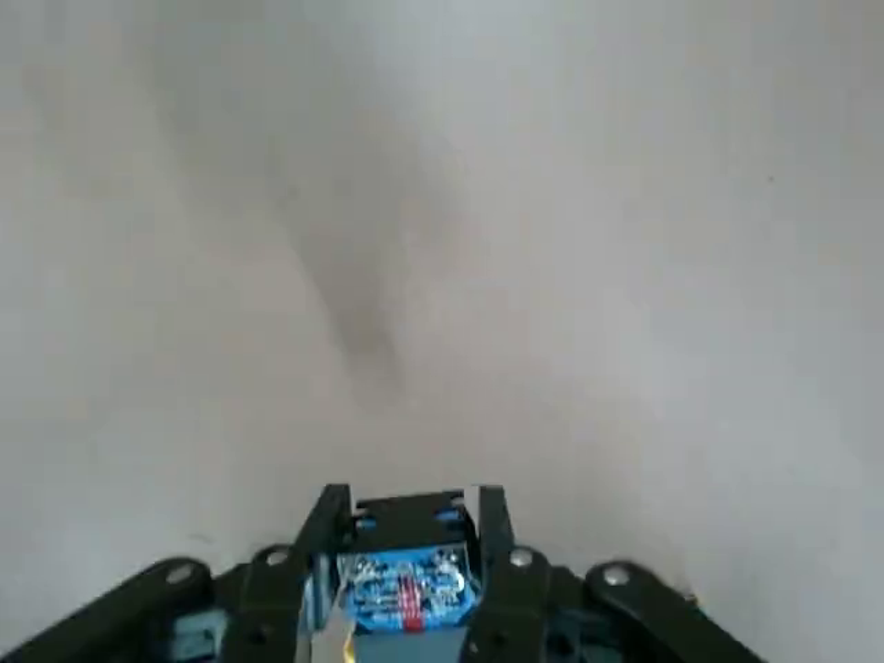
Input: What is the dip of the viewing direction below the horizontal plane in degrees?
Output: 76 degrees
